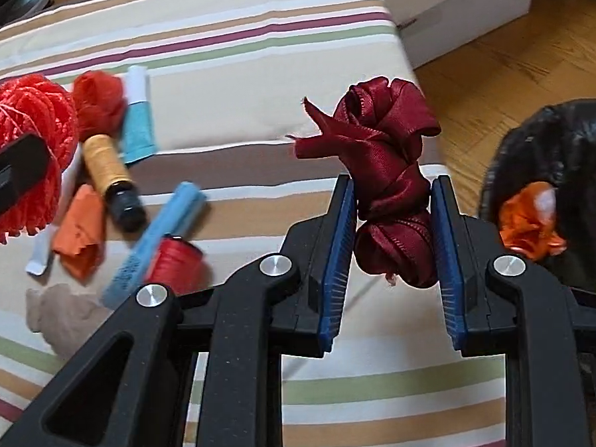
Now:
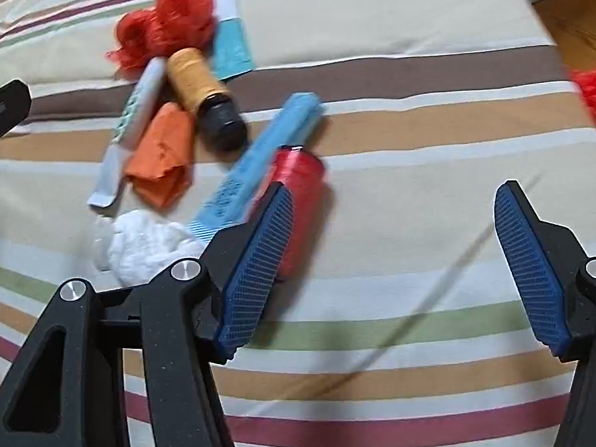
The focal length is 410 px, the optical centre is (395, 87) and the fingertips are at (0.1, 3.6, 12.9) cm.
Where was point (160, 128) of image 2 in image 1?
[77, 210]
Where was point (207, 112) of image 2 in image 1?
[113, 197]
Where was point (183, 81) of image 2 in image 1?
[94, 167]
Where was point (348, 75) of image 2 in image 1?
[232, 162]
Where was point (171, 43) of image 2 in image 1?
[85, 129]
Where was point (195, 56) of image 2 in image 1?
[105, 142]
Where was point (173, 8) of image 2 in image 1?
[85, 97]
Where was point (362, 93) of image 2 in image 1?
[242, 181]
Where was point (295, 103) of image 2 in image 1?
[180, 193]
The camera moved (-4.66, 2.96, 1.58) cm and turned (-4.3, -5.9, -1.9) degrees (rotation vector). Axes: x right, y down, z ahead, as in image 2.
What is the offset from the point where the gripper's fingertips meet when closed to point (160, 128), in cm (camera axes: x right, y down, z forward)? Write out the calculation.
In image 1: (77, 210)
Lens distortion: too large to triangulate
Depth ~ 17.8 cm
Right of the camera ~ -11.6 cm
Down from the camera ~ 2.0 cm
Offset = (right, down, depth) - fingertips = (-11.6, 2.0, 17.8) - (0.1, 3.6, 12.9) = (-11.7, -1.6, 4.9) cm
Between the fingers? no
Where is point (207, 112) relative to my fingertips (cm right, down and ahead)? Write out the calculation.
In image 1: (113, 197)
Lens distortion: too large to triangulate
Depth ~ 18.1 cm
Right of the camera ~ -9.0 cm
Down from the camera ~ 1.2 cm
Offset = (right, down, depth) - fingertips = (-9.0, 1.2, 18.1) - (0.1, 3.6, 12.9) = (-9.1, -2.4, 5.2) cm
Between the fingers? no
